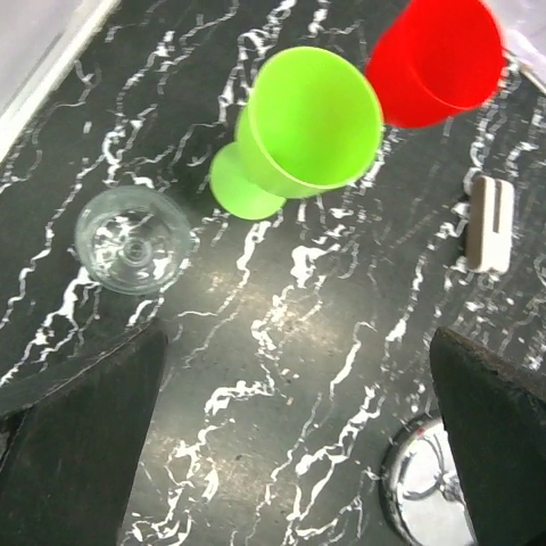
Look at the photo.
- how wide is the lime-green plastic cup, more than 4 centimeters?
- Yes
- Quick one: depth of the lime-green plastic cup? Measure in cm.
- 31.2 centimeters
